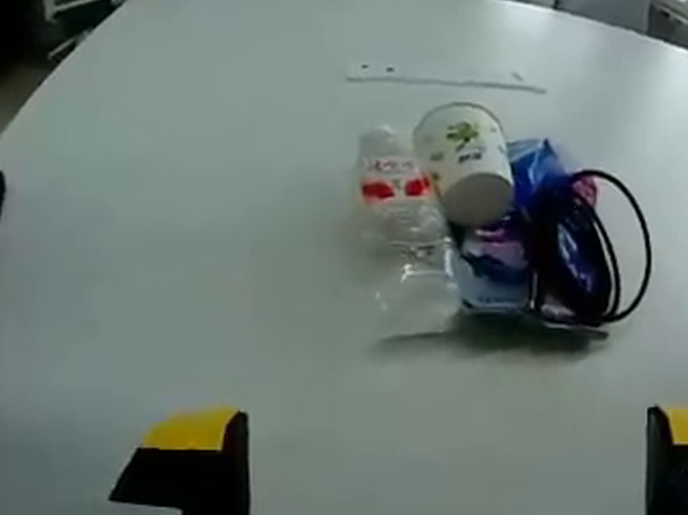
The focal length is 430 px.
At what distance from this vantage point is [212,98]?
1.455ft

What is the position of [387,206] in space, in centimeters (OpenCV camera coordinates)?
(2.6, -3.1, 26.0)

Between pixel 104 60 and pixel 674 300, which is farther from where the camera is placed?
pixel 104 60

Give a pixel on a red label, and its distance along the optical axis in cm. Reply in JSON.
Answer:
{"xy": [391, 180], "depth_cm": 27.2}

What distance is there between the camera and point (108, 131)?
0.394 metres

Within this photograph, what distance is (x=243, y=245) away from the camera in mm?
302

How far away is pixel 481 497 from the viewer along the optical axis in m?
0.189

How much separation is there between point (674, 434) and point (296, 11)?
31.61 inches

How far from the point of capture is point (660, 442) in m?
0.071

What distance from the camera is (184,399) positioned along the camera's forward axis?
0.728 ft

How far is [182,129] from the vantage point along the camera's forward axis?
15.72 inches

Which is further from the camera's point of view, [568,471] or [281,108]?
[281,108]

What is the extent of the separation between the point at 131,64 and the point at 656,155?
735 mm

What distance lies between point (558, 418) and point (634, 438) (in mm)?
54

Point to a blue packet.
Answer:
[511,231]

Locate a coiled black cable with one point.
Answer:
(599,251)

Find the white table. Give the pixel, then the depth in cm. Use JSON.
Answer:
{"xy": [192, 190], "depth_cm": 33.8}

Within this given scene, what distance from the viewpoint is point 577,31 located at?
84.3cm

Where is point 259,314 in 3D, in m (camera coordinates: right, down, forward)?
(-0.053, 0.035, 0.263)

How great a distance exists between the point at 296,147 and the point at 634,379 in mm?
336

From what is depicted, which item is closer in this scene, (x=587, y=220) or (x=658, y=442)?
(x=658, y=442)
